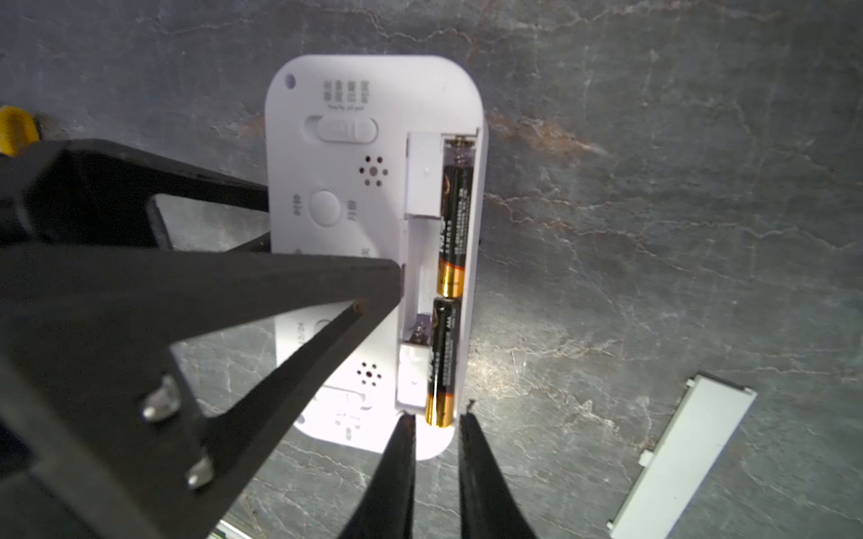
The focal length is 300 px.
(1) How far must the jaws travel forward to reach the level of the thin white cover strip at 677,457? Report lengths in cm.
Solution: 3.0 centimetres.
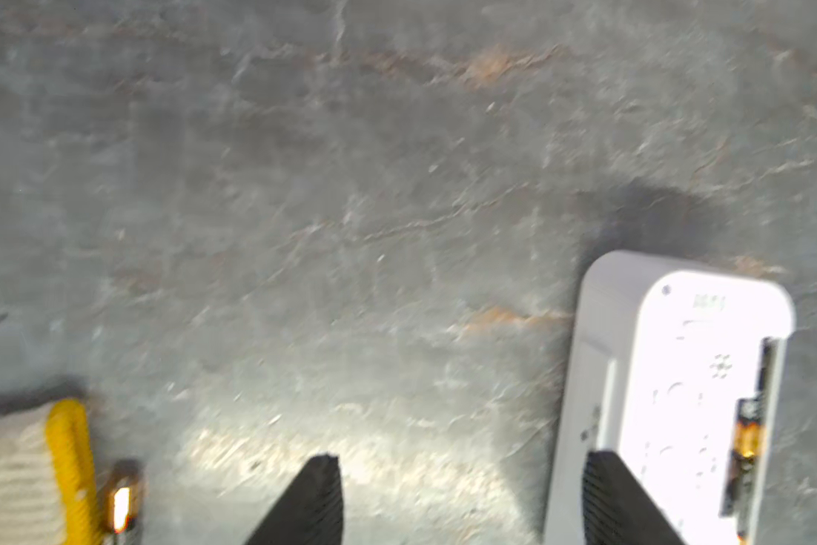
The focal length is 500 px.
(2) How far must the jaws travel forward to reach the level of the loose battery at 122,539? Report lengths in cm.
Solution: 4.2 centimetres.
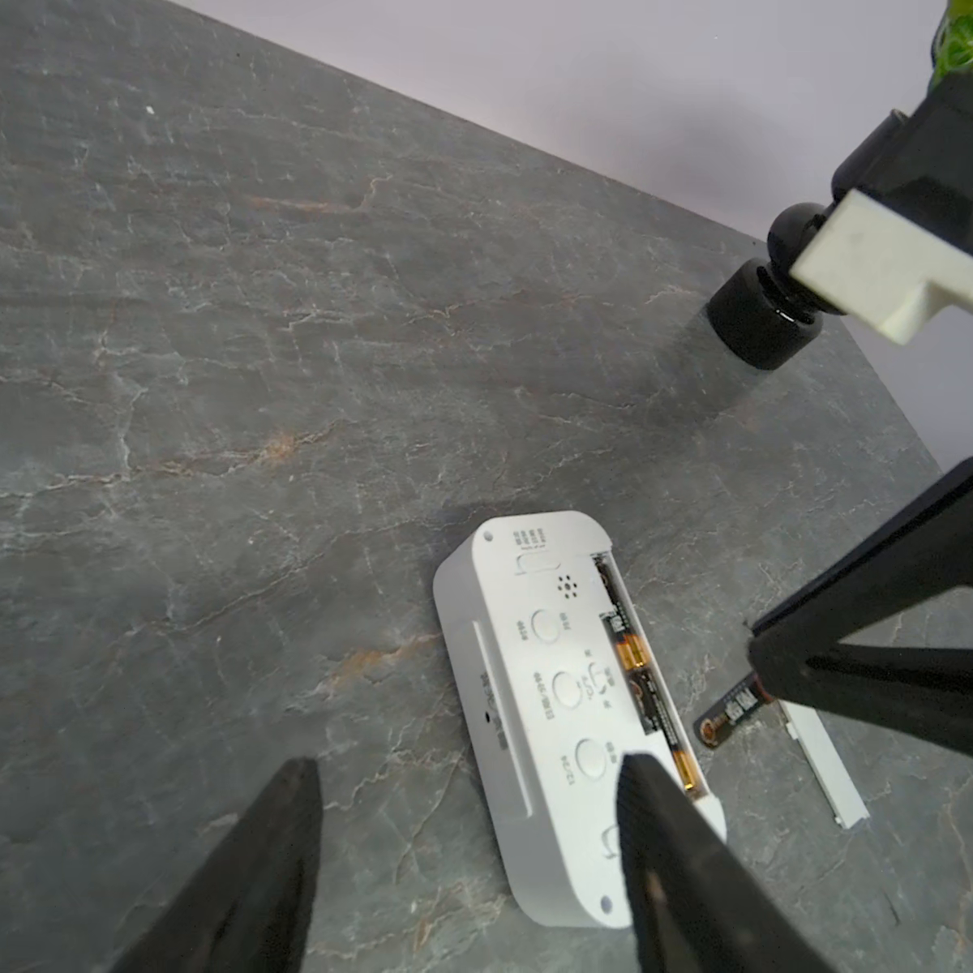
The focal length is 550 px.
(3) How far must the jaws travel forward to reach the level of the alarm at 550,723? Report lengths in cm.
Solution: 7.4 centimetres.
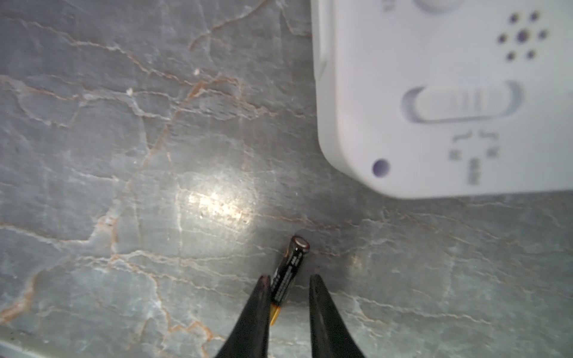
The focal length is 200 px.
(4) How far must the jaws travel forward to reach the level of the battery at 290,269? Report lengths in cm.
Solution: 0.8 centimetres.
